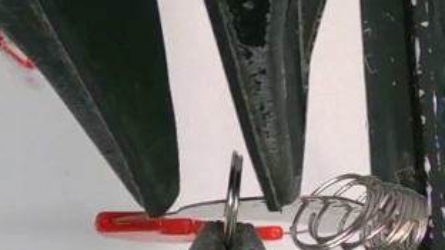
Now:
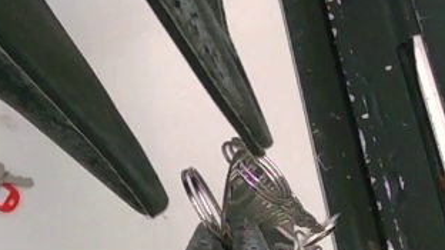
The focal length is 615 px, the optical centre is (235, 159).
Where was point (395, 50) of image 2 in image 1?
out of view
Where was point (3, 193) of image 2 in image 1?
hidden
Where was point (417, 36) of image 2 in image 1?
out of view
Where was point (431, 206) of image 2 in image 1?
out of view
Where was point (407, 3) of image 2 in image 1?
out of view
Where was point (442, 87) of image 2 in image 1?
out of view
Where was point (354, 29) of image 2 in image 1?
out of view
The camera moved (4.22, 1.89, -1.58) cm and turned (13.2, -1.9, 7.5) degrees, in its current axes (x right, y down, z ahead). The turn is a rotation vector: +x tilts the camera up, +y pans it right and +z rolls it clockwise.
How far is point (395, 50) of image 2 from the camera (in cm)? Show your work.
Match in image 1: out of view, so can't triangulate
Depth by eye: about 43.7 cm
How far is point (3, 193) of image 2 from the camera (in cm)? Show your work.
Match in image 1: hidden, so can't triangulate
Depth by eye: about 51.9 cm
